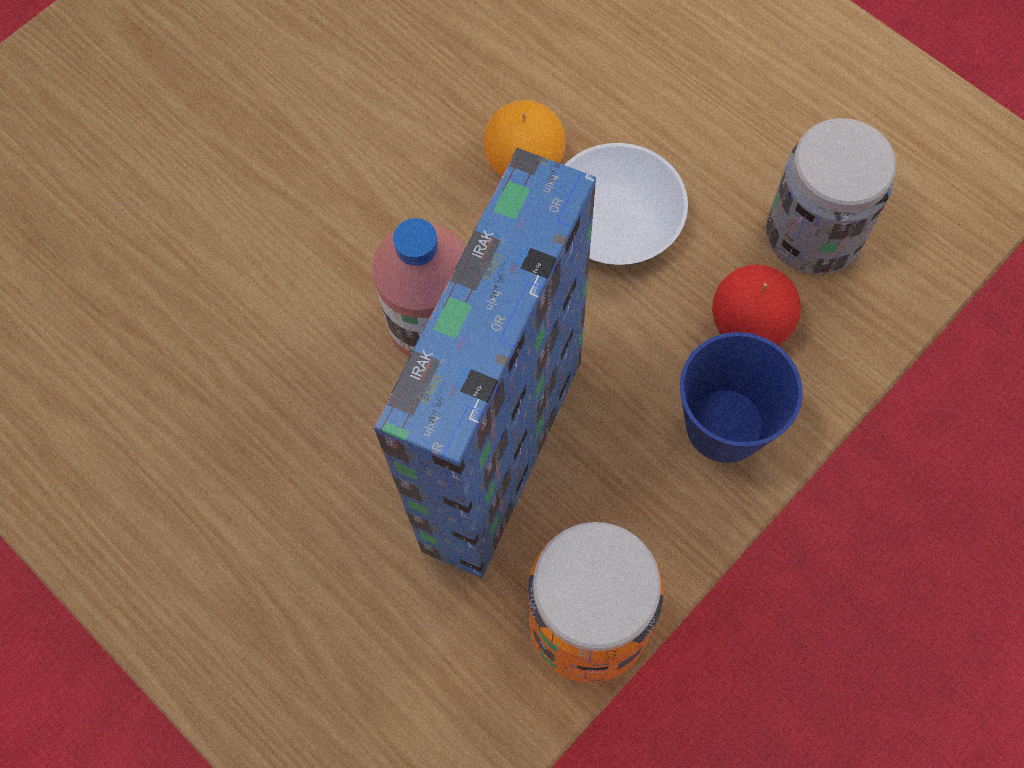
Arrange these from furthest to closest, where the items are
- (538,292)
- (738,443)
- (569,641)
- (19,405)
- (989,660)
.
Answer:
(989,660) → (19,405) → (738,443) → (569,641) → (538,292)

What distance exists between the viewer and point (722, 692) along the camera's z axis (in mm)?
1707

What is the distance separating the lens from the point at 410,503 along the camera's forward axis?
2.511ft

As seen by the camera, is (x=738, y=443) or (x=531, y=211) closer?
(x=531, y=211)

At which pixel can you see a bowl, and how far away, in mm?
[632, 202], 996 mm

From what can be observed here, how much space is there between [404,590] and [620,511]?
0.169m

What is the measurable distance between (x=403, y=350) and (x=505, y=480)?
7.21 inches

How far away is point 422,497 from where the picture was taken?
2.415ft

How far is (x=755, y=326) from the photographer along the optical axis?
2.961 feet

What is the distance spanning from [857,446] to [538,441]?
3.500ft

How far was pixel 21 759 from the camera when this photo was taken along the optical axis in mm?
1694

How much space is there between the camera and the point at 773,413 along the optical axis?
901 mm

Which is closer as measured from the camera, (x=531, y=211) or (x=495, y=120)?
(x=531, y=211)

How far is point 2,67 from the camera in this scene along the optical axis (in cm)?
106.3

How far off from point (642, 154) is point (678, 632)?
93.4cm

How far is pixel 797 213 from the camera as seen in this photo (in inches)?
35.61

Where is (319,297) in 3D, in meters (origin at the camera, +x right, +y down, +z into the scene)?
(-0.154, -0.069, 0.976)

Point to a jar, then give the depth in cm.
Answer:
(593, 601), 74.4 cm

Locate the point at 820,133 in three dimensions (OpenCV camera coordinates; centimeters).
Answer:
(22.5, -18.3, 89.0)
